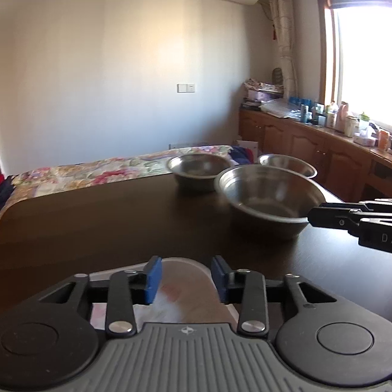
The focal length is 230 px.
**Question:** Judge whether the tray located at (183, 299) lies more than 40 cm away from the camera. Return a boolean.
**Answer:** false

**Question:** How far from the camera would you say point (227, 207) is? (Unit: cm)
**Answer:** about 37.2 cm

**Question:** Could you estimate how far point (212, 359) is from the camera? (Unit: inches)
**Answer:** about 1.8 in

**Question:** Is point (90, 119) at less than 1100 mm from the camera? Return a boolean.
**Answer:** false

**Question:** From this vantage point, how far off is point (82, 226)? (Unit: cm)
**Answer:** about 31.1 cm

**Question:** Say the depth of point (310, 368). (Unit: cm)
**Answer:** about 3.7 cm

